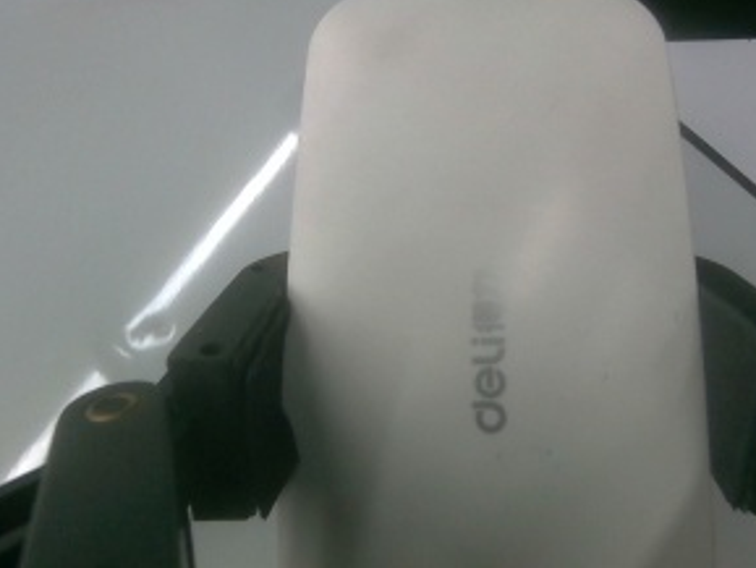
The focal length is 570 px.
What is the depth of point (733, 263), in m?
0.253
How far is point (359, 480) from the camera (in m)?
0.083
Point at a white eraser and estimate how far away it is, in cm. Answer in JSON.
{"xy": [495, 388], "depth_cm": 8.3}
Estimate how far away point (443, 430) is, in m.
0.083
